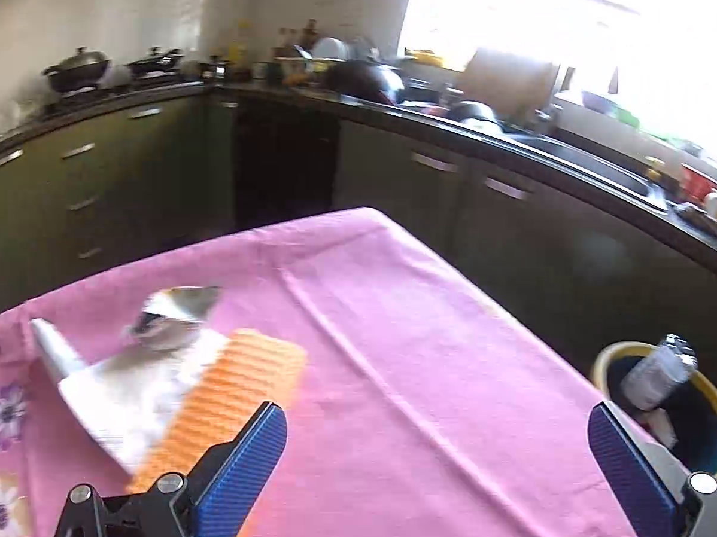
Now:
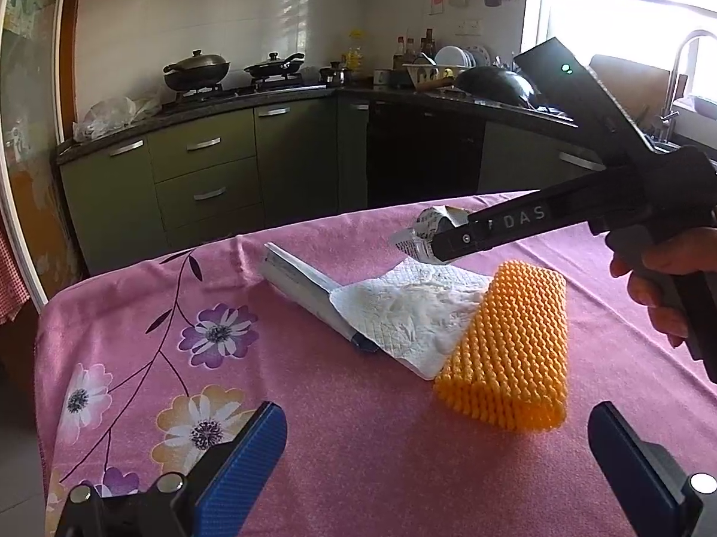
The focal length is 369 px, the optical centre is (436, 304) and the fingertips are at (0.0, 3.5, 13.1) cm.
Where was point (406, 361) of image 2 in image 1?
[117, 456]
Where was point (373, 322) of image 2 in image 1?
[97, 410]
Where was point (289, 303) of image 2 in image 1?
[52, 383]
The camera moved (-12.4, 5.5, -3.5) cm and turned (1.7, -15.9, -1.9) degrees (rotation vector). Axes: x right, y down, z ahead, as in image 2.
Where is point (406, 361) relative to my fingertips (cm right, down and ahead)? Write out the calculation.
Same point in image 1: (117, 456)
Lens distortion: too large to triangulate
Depth ~ 21.6 cm
Right of the camera = (x - centre x) * depth / focal length = (406 - 436) * 21.6 / 369 = -1.8 cm
Down from the camera = (y - centre y) * depth / focal length = (361 - 304) * 21.6 / 369 = 3.3 cm
Offset = (right, down, depth) - fingertips = (-1.8, 3.3, 21.6) - (0.0, 3.5, 13.1) = (-1.8, -0.2, 8.5) cm
Would the fingertips close on that exact spot? no
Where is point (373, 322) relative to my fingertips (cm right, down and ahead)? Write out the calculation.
Same point in image 1: (97, 410)
Lens distortion: too large to triangulate
Depth ~ 23.7 cm
Right of the camera = (x - centre x) * depth / focal length = (373 - 436) * 23.7 / 369 = -4.0 cm
Down from the camera = (y - centre y) * depth / focal length = (322 - 304) * 23.7 / 369 = 1.2 cm
Offset = (right, down, depth) - fingertips = (-4.0, 1.2, 23.7) - (0.0, 3.5, 13.1) = (-4.0, -2.3, 10.6) cm
Would the fingertips close on that exact spot? no
